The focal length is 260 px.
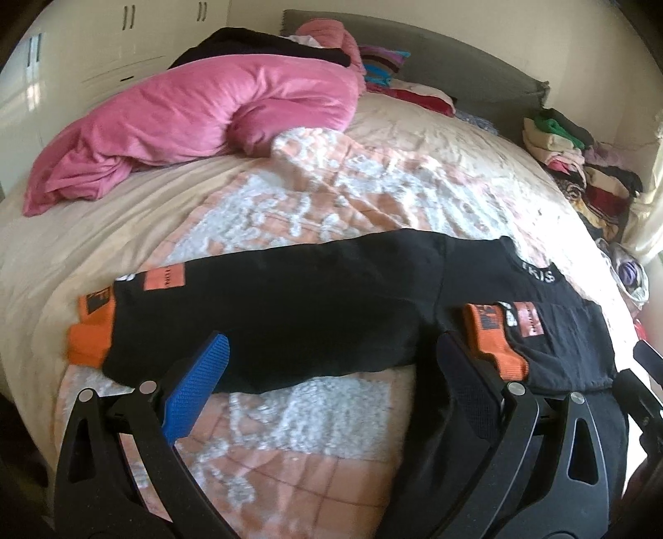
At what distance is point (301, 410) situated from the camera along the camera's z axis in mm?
147

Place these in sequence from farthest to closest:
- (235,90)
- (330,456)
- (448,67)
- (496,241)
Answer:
(448,67), (235,90), (496,241), (330,456)

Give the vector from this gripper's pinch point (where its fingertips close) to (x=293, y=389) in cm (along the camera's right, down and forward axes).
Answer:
(-2.5, 5.0, 2.6)

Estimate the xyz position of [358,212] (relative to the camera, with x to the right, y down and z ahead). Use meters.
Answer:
(0.033, -0.062, 0.300)

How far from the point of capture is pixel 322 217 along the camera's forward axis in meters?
0.29

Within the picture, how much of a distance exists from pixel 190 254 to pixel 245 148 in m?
0.27

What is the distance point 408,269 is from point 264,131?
337 millimetres

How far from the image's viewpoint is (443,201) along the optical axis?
0.39 meters

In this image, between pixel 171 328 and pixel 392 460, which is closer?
pixel 392 460

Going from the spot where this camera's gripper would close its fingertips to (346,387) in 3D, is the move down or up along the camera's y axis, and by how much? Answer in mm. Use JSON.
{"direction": "down", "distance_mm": 52}

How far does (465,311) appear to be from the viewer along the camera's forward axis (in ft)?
0.70

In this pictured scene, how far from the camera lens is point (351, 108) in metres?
0.52

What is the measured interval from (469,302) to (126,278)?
329 mm

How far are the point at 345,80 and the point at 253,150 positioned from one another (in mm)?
335

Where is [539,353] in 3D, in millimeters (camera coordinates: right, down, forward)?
(223, 95, 192)

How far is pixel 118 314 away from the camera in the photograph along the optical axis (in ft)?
0.52

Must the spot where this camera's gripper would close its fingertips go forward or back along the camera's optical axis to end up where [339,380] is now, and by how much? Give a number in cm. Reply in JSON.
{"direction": "forward", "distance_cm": 3.7}

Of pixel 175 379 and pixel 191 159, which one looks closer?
pixel 175 379

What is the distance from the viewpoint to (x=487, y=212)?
406 mm

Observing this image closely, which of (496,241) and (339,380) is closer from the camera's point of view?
(339,380)

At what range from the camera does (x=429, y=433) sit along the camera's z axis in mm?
133

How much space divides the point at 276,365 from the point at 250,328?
1.37 inches

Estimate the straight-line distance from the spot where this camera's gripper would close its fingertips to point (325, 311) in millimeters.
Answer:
65

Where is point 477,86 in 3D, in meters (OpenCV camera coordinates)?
(1.028, -1.248, 1.249)

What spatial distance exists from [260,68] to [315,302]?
44.2 centimetres

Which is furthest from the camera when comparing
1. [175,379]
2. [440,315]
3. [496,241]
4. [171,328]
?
[496,241]

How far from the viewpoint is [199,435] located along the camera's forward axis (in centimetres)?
11.9
